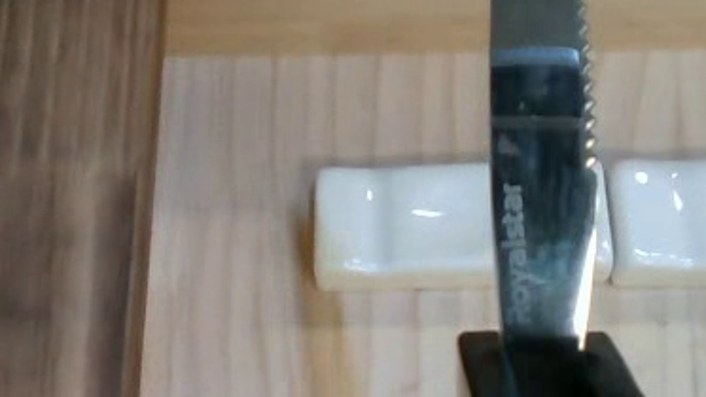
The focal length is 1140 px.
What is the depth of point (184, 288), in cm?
42.9
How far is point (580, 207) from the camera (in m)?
0.171
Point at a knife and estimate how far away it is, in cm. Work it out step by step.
Position in the image: (544, 148)
Opposite edges: (490, 117), (591, 113)
Apparent span = √((591 − 490)² + (117 − 113)²) = 101 px
True span ≈ 1.5 cm
Depth = focal length × true span ÷ apparent span = 1140 × 1.5 ÷ 101 = 16.9 cm
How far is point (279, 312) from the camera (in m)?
0.424
